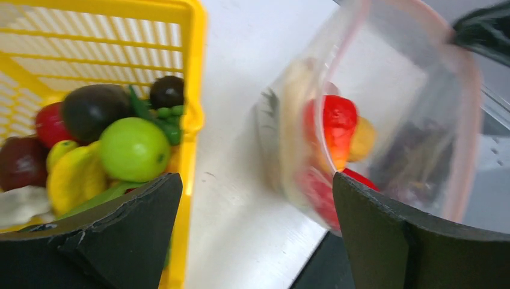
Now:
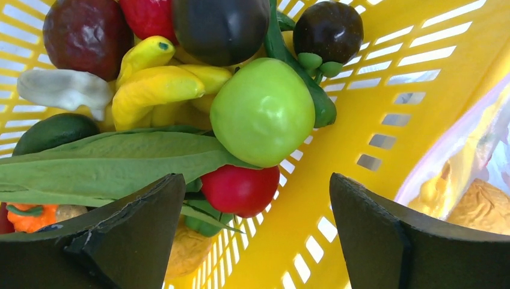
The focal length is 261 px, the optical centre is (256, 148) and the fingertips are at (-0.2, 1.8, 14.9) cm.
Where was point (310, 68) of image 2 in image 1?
[166, 116]
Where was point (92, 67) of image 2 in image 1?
[29, 181]
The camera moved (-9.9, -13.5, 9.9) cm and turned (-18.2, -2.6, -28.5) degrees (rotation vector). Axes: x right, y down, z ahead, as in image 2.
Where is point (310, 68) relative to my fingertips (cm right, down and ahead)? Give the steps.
Match in image 1: (166, 116)
Lens distortion: small
Without the rotation = (166, 116) rotated by (18.2, 2.6, 28.5) degrees = (219, -13)
Disparity in x = 219 − 310 = -91 px
Pixels from centre = 219 − 256 = -37 px
Depth = (focal length × move right − pixels from centre × move ahead) ÷ disparity = (261 × (-9.9) − (-37) × 9.9) ÷ (-91) = (-2583.9 − (-366.3)) ÷ (-91) = -2217.6 ÷ (-91) = 24.4 cm
Right of the camera ≈ 5.1 cm
Down from the camera ≈ -7.6 cm
Offset = (right, down, depth) − fingertips = (5.1, -7.6, 24.4) − (-0.2, 1.8, 14.9) = (5.3, -9.4, 9.5) cm
If I closed now, would that point be between the fingertips? no
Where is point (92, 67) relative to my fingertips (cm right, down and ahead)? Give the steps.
Match in image 1: (29, 181)
Lens distortion: small
Without the rotation = (29, 181) rotated by (18.2, 2.6, 28.5) degrees = (65, -14)
Disparity in y = -14 − 67 = -81 px
Pixels from centre = -14 − 148 = -162 px
Depth = (focal length × move down − pixels from centre × move ahead) ÷ disparity = (261 × (-13.5) − (-162) × 9.9) ÷ (-81) = (-3523.5 − (-1603.8)) ÷ (-81) = -1919.7 ÷ (-81) = 23.7 cm
Right of the camera ≈ -15.2 cm
Down from the camera ≈ -7.6 cm
Offset = (right, down, depth) − fingertips = (-15.2, -7.6, 23.7) − (-0.2, 1.8, 14.9) = (-15.0, -9.4, 8.8) cm
If I closed now, would that point be between the fingertips? no
